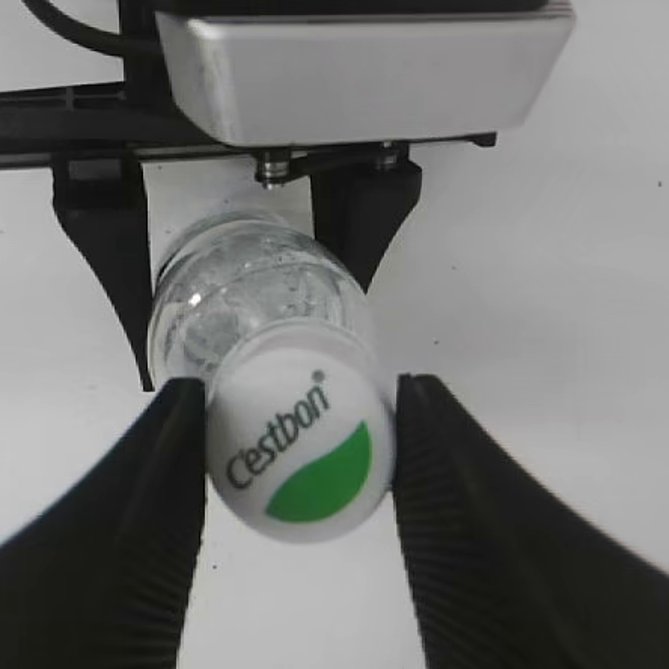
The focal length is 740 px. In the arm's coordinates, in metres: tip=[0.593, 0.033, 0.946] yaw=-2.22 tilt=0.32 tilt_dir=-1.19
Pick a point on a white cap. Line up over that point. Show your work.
White cap: pixel (303, 463)
Where the gripper would land: (303, 434)
Gap right in the image ≈ -0.002 m
Gap up in the image ≈ -0.003 m
Image right, in the arm's axes = (cos(yaw), sin(yaw)) = (cos(-2.22), sin(-2.22)) = (-0.605, -0.797)
Image up, in the arm's axes = (-sin(yaw), cos(yaw)) = (0.797, -0.605)
Move = gap right × image right + gap up × image up = -0.002 × (-0.605, -0.797) + (-0.003) × (0.797, -0.605) = (-0.001, 0.003) m
New position = tip + move = (0.593, 0.033) + (-0.001, 0.003) = (0.592, 0.036) m
Distance to move = √((-0.001)² + 0.003²) = 0.003 m
Lined up before the move (within 0.02 m)? 0.003 < 0.02, so yes
